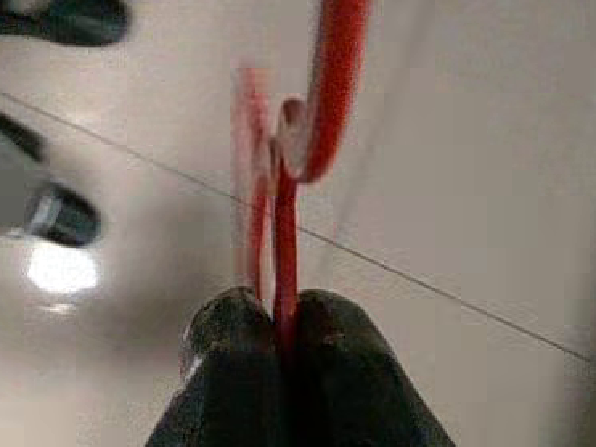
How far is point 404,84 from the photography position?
3.115ft

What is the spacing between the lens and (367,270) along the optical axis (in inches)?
35.88

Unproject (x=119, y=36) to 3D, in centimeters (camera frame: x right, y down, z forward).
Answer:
(-20.4, -21.4, 73.6)

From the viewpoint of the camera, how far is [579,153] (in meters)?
1.032

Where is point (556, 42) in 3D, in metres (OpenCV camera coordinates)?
(0.384, -0.268, 1.031)

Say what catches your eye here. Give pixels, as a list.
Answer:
- thin red hanger [334, 66]

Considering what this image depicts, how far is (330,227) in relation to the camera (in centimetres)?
89.6

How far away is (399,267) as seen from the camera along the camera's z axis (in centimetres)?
92.9

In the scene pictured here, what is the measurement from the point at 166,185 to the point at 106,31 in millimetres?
200

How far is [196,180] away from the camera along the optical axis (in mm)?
835

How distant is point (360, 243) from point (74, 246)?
399mm

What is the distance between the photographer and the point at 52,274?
2.533 feet

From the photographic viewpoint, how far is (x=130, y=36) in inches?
32.04
